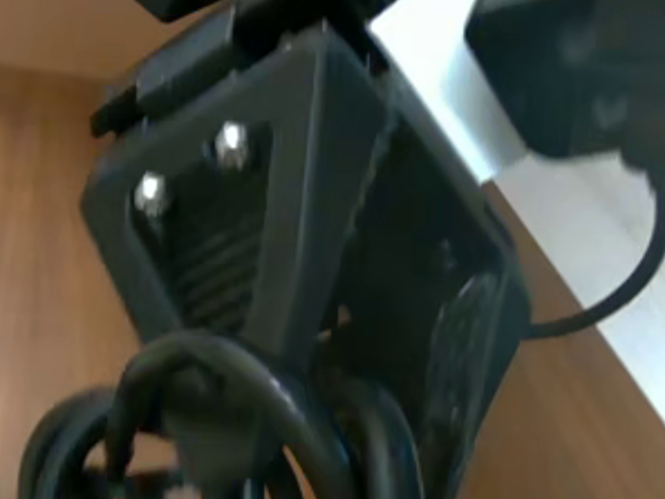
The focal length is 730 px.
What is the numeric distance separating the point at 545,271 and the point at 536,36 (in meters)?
0.835

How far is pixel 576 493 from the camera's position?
2.111 ft

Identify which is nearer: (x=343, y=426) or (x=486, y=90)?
(x=343, y=426)

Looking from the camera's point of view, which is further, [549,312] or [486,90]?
[549,312]

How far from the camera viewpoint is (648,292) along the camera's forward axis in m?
0.807

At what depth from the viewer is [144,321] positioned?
138 millimetres

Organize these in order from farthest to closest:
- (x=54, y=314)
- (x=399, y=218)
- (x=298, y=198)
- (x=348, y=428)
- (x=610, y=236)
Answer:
(x=610, y=236) > (x=54, y=314) > (x=399, y=218) > (x=298, y=198) > (x=348, y=428)

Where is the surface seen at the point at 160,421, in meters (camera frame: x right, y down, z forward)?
(-0.029, 0.029, 0.124)

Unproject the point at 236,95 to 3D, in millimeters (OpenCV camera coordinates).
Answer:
(-18, -29, 142)

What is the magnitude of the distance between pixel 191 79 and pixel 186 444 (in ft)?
0.260

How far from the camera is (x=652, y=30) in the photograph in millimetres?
136

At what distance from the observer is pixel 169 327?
0.134 metres

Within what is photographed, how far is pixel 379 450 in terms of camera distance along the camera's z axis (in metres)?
0.081

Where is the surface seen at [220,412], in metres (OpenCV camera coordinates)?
(-0.017, 0.026, 0.115)

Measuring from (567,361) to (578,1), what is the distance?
2.369 ft

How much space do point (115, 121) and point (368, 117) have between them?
2.65 inches

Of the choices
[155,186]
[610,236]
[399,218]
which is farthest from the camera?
[610,236]

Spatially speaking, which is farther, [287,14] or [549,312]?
[549,312]

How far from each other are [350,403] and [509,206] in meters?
1.015

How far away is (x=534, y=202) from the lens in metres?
1.022

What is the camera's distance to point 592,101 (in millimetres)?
155

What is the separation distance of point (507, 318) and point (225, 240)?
7.0 centimetres

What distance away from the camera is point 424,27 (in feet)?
0.539
